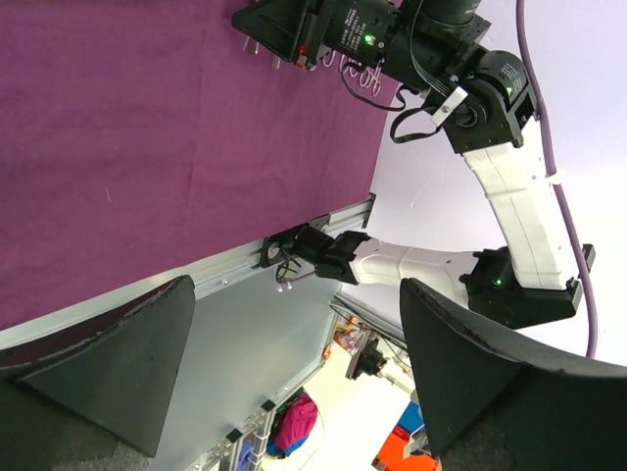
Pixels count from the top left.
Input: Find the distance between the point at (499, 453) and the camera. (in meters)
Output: 0.073 m
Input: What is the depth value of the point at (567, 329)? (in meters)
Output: 0.748 m
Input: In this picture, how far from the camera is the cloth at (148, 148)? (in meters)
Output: 0.391 m
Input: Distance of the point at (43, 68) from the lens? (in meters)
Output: 0.289 m
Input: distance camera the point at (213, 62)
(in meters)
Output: 0.412 m
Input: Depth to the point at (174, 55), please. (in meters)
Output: 0.372 m
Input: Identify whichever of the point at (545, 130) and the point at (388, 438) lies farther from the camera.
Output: the point at (388, 438)
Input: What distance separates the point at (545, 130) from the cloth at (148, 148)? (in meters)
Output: 0.400 m
